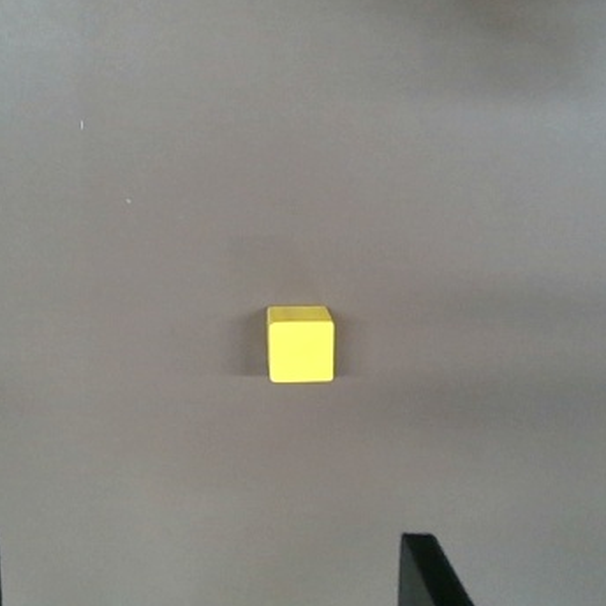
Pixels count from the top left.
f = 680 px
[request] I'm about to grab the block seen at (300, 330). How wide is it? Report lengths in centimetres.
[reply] The span of the block seen at (300, 330) from edge to edge is 5 cm.
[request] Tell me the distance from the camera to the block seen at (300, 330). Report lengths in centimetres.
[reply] The camera depth at the block seen at (300, 330) is 52 cm.
